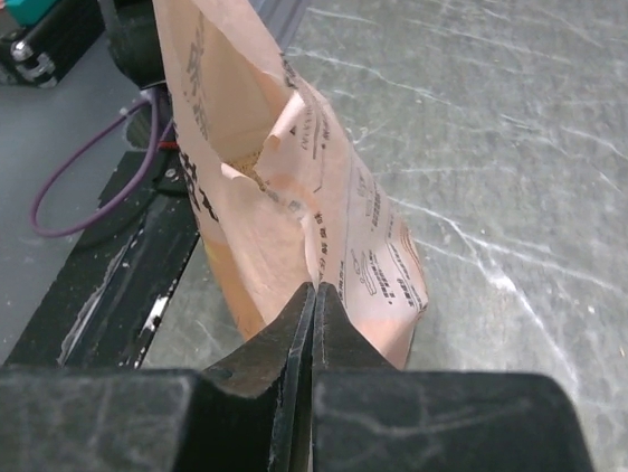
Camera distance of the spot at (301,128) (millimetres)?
About 155 millimetres.

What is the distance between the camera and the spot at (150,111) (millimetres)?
About 511 millimetres.

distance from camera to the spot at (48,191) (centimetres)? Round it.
About 47 centimetres.

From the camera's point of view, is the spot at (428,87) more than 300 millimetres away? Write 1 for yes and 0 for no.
1

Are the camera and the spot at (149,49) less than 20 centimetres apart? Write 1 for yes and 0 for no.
0

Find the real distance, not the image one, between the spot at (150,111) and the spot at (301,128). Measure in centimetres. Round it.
About 41 centimetres.

